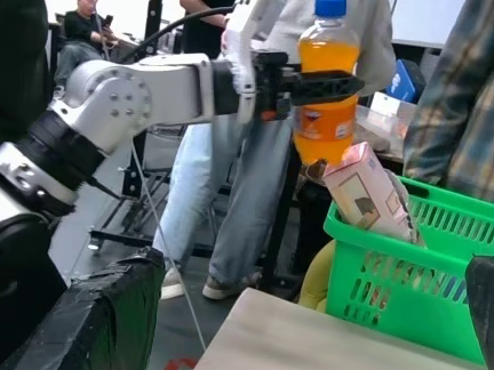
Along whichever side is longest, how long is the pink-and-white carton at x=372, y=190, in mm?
123
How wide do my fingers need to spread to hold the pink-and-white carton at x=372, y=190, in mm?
76
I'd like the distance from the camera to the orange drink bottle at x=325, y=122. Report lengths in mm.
452
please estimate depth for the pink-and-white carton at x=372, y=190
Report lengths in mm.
511
